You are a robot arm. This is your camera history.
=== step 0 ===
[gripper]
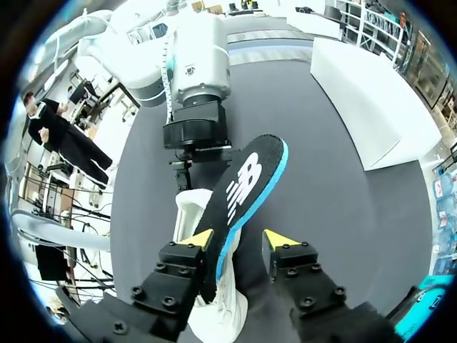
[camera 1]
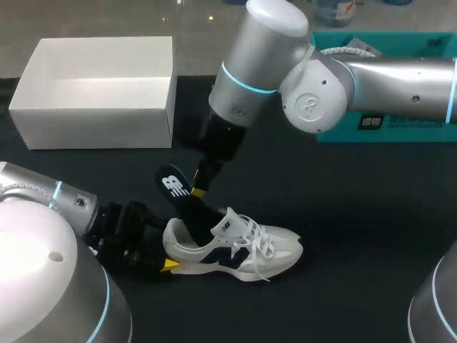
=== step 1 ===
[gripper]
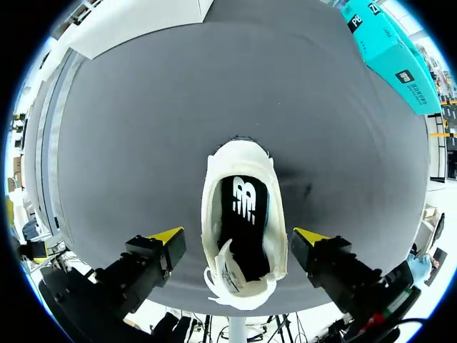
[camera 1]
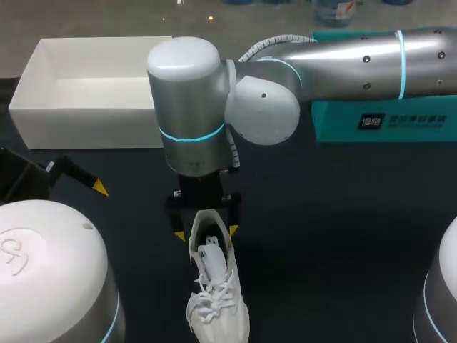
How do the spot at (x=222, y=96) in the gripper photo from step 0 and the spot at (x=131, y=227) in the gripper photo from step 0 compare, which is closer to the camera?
The spot at (x=222, y=96) in the gripper photo from step 0.

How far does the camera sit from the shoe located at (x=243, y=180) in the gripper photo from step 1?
16.9cm.

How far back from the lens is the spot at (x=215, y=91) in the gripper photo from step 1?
20.0cm.

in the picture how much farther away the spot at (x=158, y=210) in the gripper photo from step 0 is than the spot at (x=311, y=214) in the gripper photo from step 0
5.6cm.

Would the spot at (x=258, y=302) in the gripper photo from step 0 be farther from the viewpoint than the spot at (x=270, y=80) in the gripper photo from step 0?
No.

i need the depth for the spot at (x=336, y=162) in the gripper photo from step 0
26.1cm.

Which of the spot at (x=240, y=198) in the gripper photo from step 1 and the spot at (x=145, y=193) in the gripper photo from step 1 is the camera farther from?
The spot at (x=145, y=193) in the gripper photo from step 1.

